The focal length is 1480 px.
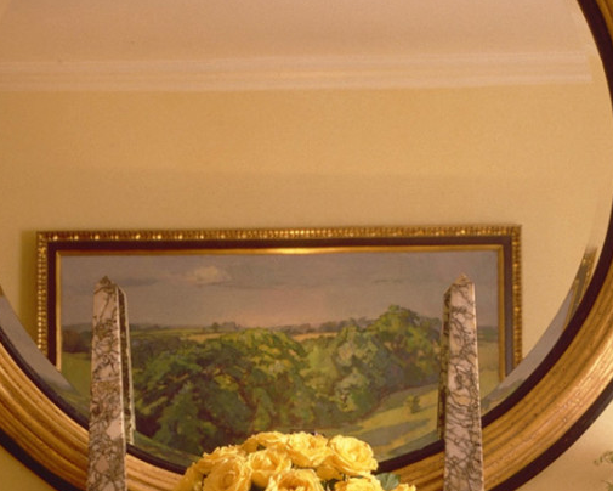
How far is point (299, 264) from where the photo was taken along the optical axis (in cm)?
278

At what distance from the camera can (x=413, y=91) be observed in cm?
283

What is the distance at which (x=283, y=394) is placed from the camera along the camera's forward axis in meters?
2.75

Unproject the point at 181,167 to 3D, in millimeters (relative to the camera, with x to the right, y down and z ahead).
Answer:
(-237, -148, 2818)

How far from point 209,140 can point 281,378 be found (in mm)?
473

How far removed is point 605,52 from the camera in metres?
2.84

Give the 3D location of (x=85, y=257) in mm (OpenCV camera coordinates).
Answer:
(-417, 22, 2794)

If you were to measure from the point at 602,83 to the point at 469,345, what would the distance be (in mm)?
597

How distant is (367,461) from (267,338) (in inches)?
14.3

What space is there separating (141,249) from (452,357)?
2.05 feet

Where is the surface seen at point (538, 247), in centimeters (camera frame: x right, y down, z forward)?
(43, 0, 279)

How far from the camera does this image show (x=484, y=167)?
111 inches

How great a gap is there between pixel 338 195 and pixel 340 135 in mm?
115

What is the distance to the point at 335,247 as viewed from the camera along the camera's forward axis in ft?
9.14

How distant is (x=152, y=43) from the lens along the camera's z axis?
285 centimetres

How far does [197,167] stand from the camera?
111 inches

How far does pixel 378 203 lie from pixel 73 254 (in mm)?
582

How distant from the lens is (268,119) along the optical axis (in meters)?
2.83
